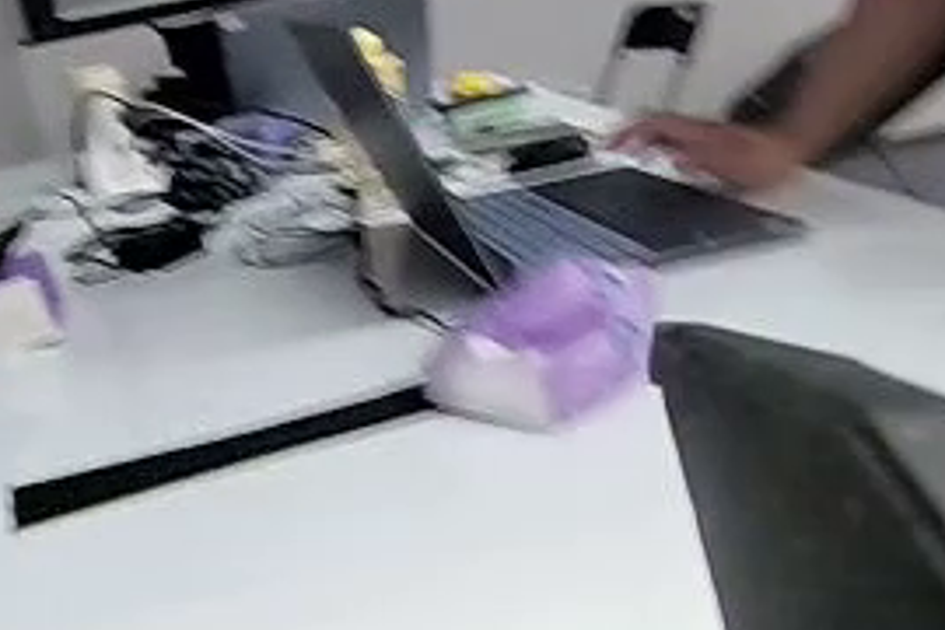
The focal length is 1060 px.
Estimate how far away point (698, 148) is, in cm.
99.0
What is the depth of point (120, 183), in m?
1.418
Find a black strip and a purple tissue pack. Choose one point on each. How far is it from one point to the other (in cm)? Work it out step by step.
Black strip: at (85, 491), depth ≈ 61.9 cm
Purple tissue pack: at (551, 351), depth ≈ 58.3 cm
Offset in the image plane ≈ 27.7 cm
Depth offset = 61.9 − 58.3 = 3.6 cm
Distance = √(offset in the image plane² + depth offset²) = √(27.7² + 3.6²) = 27.9 cm
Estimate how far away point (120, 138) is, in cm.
149.9
